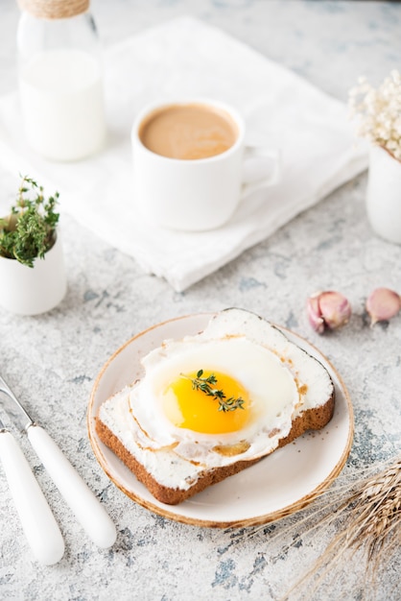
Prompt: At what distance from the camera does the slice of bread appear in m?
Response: About 0.711m

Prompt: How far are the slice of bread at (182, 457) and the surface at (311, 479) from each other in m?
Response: About 0.083m

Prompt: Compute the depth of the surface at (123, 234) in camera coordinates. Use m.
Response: About 0.915m

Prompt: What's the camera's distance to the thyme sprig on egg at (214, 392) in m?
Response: About 0.720m

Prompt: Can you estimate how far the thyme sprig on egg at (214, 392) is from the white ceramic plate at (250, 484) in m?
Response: About 0.064m

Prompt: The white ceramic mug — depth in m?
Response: About 0.884m

